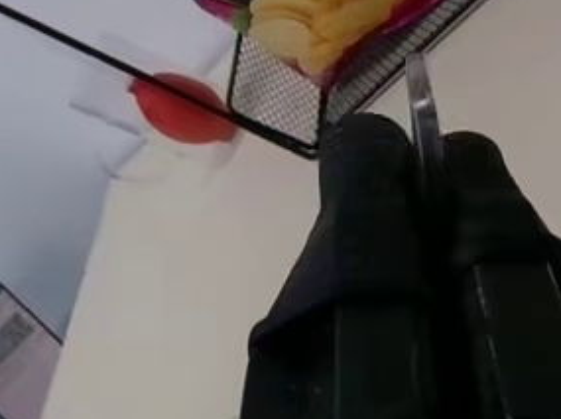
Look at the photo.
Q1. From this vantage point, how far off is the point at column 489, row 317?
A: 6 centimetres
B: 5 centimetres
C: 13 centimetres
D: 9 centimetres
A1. A

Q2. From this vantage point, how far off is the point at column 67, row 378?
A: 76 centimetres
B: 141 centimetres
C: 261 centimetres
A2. A

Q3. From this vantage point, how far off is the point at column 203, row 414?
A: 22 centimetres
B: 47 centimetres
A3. B

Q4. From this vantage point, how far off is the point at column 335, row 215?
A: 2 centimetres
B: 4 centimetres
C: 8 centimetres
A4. C

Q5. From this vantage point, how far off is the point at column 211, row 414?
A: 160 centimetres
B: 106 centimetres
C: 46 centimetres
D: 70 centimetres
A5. C

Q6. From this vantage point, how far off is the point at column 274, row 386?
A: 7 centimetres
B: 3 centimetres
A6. A

